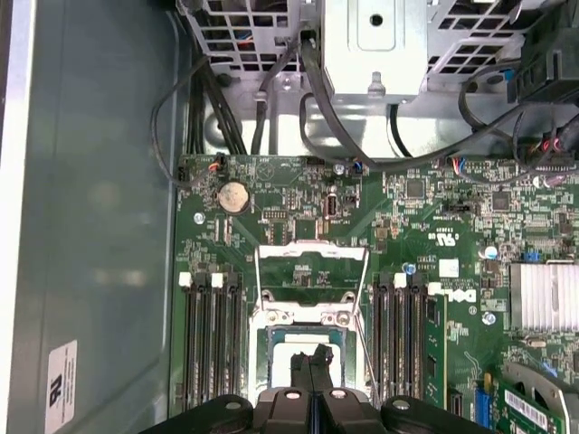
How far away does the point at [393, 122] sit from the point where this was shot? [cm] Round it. Around 25cm.
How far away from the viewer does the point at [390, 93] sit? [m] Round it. Around 0.17m.
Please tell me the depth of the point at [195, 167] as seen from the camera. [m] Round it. Around 0.25m.
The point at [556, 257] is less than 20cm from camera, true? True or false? False.
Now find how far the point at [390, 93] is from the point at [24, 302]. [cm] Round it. Around 17cm.
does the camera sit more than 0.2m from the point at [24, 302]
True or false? False.
